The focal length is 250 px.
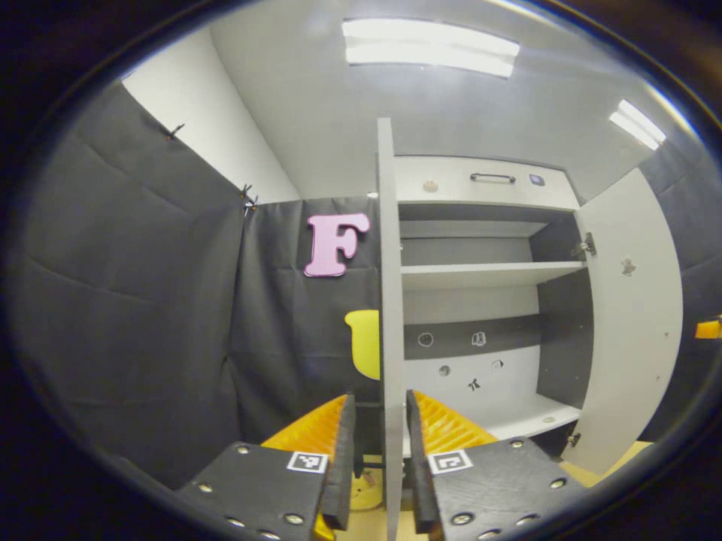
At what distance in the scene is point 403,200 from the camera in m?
0.31

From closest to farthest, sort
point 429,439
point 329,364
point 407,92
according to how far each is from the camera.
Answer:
point 429,439
point 329,364
point 407,92

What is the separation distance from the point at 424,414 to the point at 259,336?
682 mm

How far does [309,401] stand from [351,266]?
0.49 metres

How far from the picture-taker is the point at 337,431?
8.2 cm

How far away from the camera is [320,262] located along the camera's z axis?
665mm

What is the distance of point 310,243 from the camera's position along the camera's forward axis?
691 mm

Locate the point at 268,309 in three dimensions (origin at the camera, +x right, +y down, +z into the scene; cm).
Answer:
(-27.9, 13.3, 67.9)

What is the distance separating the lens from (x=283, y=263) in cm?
68.6

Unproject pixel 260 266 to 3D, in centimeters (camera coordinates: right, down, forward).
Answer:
(-31.2, -1.5, 70.1)

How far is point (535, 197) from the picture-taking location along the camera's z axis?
284 millimetres

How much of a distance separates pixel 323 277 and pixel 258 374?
0.42 meters

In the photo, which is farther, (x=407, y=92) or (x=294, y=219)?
(x=407, y=92)

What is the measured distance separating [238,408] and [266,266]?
0.59 meters

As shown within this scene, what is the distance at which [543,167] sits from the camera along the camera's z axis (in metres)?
0.30

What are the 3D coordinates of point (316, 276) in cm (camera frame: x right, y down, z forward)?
(-12.5, 2.0, 66.1)

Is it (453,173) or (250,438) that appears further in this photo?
(250,438)

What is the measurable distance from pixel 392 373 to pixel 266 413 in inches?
30.12

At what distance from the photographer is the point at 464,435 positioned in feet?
0.22

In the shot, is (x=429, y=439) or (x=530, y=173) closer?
(x=429, y=439)

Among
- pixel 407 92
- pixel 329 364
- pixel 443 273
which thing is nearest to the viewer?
pixel 443 273

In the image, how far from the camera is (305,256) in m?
0.69
